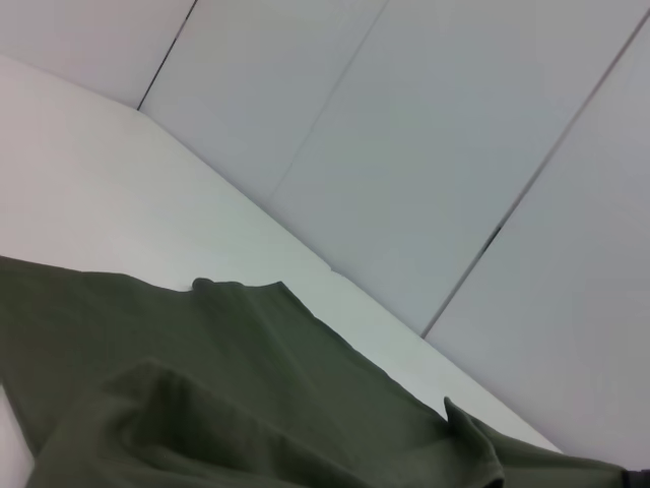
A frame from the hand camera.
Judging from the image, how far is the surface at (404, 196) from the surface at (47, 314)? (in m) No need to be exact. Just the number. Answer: 0.70
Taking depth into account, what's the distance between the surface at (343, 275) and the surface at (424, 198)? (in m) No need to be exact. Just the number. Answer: 0.19
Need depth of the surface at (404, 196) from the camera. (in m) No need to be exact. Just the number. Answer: 1.02
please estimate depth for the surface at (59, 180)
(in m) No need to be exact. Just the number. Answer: 0.67
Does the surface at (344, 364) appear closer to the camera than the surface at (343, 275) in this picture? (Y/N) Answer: Y
